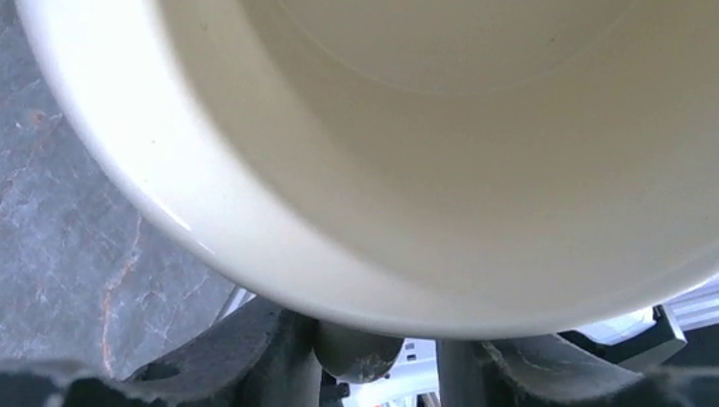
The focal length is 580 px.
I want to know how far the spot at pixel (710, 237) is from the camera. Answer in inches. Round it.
About 3 inches
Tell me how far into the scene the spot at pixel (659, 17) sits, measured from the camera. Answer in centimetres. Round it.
About 10 centimetres
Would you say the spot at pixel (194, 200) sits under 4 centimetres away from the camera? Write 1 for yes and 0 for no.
0
